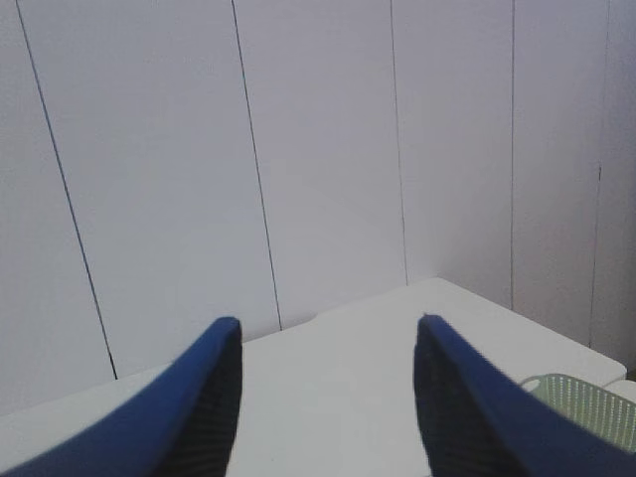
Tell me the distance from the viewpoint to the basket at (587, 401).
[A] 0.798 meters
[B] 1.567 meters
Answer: [A] 0.798 meters
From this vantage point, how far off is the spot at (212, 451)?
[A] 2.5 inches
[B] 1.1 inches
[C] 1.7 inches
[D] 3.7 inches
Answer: [D] 3.7 inches
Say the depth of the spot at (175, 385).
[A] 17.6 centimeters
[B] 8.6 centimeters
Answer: [B] 8.6 centimeters
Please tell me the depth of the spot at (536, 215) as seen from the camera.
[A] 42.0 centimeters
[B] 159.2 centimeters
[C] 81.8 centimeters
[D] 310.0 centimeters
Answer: [B] 159.2 centimeters
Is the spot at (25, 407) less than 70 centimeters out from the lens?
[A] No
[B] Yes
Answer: [A] No
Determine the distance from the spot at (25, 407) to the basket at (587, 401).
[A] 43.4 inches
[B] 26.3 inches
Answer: [A] 43.4 inches
